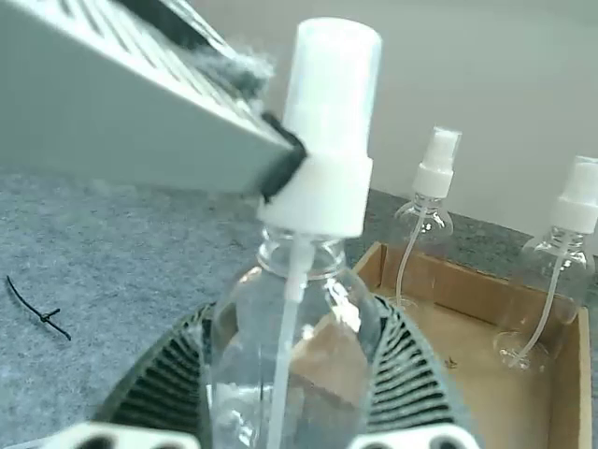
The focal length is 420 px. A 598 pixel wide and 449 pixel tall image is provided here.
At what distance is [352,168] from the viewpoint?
0.086 metres

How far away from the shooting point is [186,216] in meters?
0.450

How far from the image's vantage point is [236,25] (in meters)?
0.539

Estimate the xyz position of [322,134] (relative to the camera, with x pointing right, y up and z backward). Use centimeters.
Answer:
(0.3, 1.8, -8.3)

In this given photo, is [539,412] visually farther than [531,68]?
No

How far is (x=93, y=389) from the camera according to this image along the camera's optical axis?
0.867 feet

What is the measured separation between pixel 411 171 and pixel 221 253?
24.1 centimetres

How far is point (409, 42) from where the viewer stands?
435mm

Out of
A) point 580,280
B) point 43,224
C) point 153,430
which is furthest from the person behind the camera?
point 43,224

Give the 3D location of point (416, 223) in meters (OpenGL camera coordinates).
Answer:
(0.072, 0.001, -0.285)

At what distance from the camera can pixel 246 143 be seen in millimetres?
73

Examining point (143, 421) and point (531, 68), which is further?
point (531, 68)

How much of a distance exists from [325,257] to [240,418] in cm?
4.2

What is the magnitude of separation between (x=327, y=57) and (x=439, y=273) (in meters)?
0.279

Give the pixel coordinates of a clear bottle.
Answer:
(291,346)

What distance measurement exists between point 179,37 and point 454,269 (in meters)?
0.285

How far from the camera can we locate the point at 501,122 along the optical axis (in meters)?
0.418

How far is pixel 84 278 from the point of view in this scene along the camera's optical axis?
1.172ft
